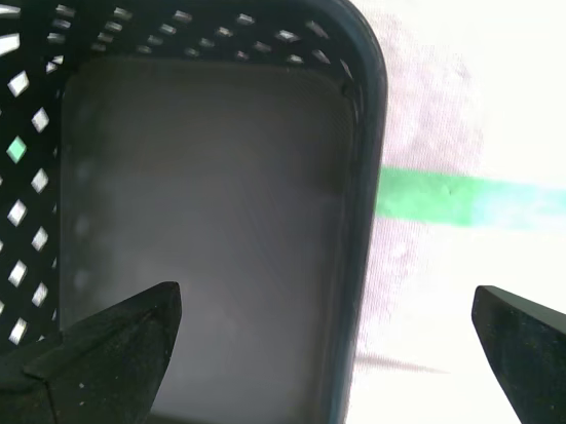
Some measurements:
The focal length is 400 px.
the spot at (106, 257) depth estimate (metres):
0.166
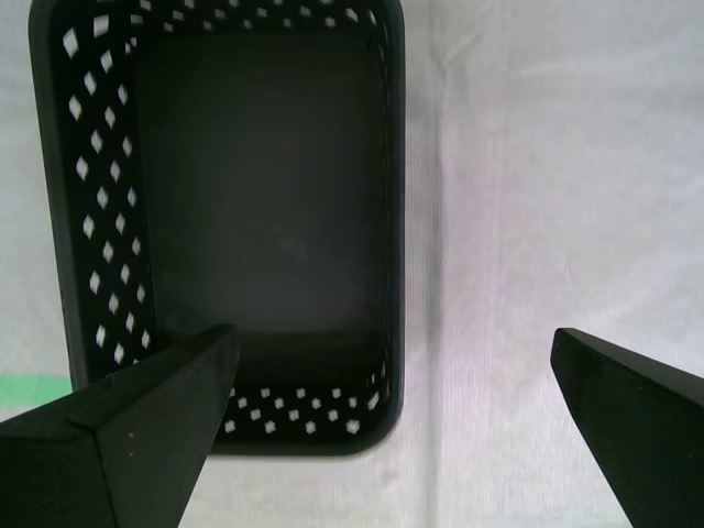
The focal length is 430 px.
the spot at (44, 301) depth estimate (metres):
0.228
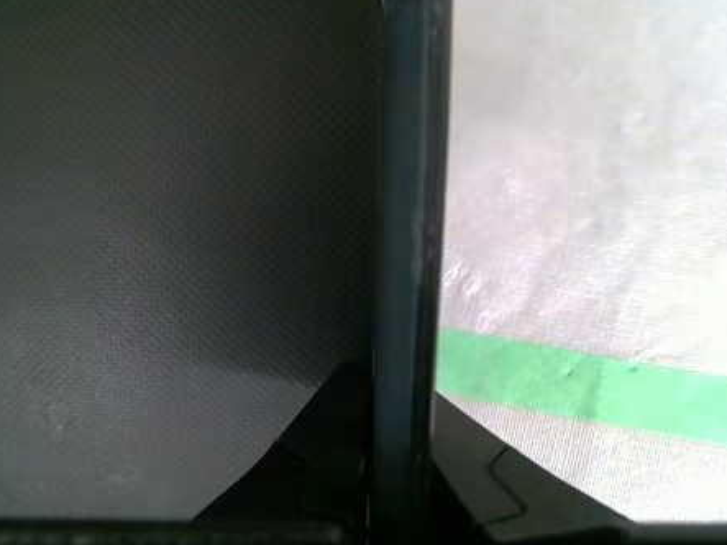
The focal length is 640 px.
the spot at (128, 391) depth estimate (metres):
0.152
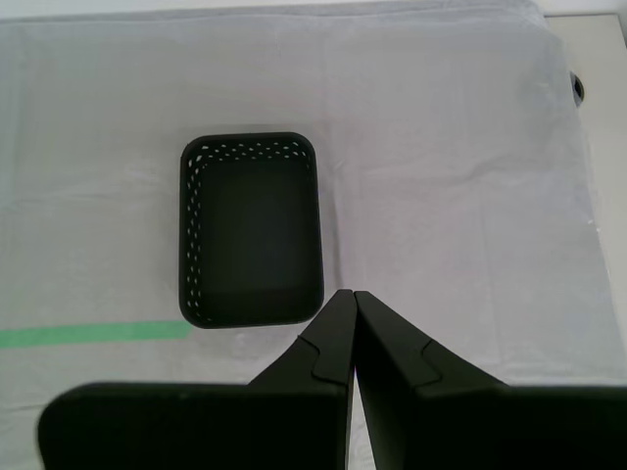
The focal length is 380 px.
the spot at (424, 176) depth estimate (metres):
0.442
